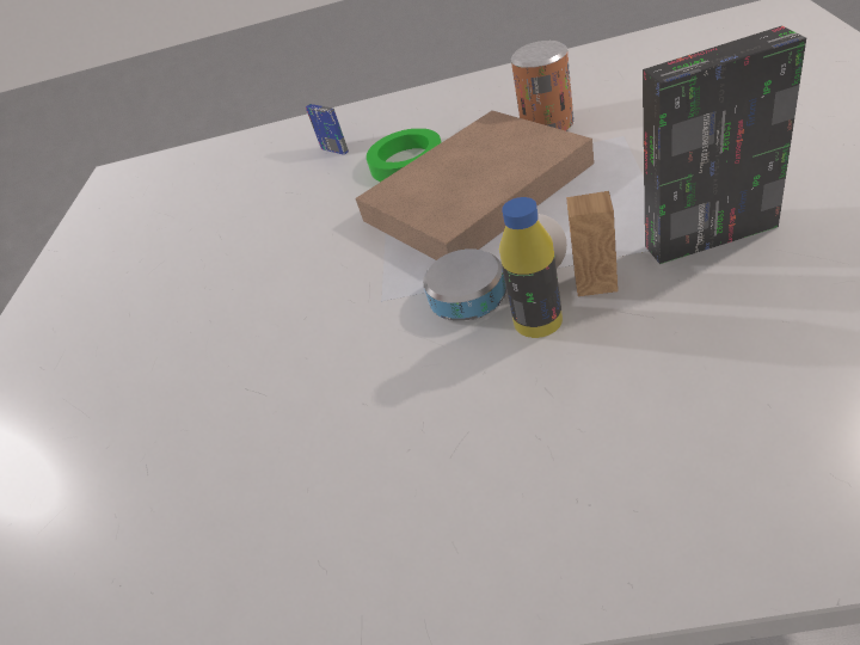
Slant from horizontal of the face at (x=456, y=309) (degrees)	90 degrees
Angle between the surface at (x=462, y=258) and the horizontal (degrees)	0 degrees
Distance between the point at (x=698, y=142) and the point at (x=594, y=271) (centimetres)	14.8 cm
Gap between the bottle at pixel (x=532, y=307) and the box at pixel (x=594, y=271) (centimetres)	2.6 cm
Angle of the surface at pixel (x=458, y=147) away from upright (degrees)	90 degrees
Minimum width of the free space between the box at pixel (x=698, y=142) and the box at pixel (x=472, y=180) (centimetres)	15.3 cm
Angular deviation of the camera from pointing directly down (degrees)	49 degrees
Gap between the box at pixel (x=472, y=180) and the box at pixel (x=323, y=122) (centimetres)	17.9 cm
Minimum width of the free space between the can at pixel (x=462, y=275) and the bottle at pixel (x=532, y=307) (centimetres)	2.1 cm
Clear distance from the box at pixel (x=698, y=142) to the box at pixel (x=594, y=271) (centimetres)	4.4 cm
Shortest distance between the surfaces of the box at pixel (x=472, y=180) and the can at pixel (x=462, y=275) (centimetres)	1.1 cm
